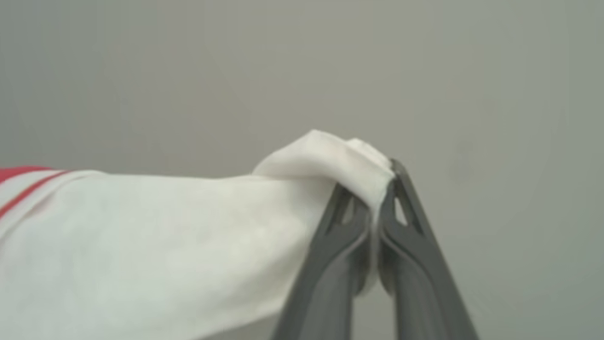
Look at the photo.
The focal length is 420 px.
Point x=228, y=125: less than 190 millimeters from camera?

No.

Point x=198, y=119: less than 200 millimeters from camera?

No.

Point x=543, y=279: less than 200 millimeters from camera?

No.

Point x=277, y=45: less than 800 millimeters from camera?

Yes.

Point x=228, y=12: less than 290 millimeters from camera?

No.

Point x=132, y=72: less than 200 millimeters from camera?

No.

